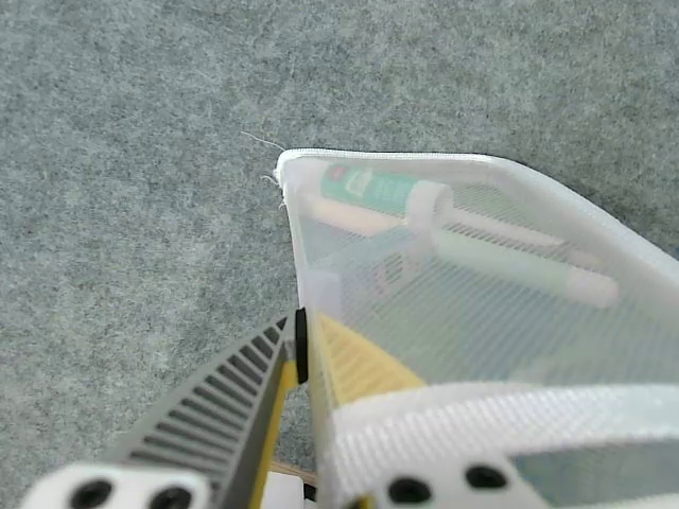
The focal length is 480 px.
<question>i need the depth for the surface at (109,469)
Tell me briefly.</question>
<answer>The surface at (109,469) sits 2.8 in from the camera.</answer>
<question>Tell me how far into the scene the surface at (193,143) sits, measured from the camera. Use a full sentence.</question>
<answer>The surface at (193,143) lies at roughly 9.7 in from the camera.</answer>
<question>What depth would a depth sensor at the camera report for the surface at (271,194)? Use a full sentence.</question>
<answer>In camera coordinates, the surface at (271,194) has a depth of 9.9 in.</answer>
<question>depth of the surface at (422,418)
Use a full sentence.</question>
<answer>The range from the camera to the surface at (422,418) is 3.2 in.</answer>
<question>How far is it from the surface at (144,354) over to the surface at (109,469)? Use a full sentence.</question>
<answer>In the real scene, the surface at (144,354) and the surface at (109,469) are separated by 7.5 in, point to point.</answer>
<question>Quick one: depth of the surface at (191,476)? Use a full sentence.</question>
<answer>The distance from the camera to the surface at (191,476) is 2.8 in.</answer>
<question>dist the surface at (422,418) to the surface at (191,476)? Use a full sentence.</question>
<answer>The real-world distance between the surface at (422,418) and the surface at (191,476) is approximately 1.5 in.</answer>
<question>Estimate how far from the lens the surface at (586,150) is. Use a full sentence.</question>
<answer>In this image, the depth of the surface at (586,150) is roughly 10.6 in.</answer>
